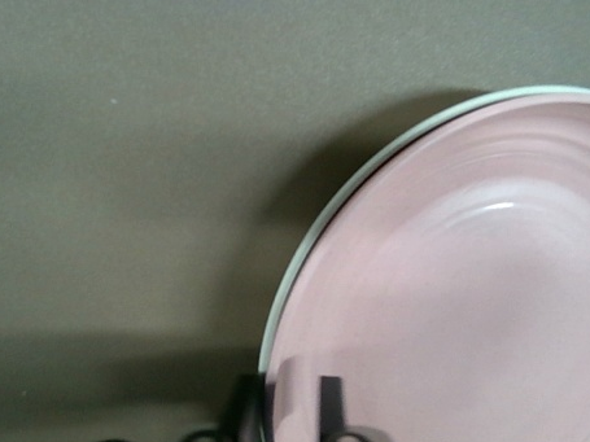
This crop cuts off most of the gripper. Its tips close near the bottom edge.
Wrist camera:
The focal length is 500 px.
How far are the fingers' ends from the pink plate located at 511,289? Approx. 96 mm.
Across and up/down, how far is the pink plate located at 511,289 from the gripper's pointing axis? Right 83 mm, up 38 mm.
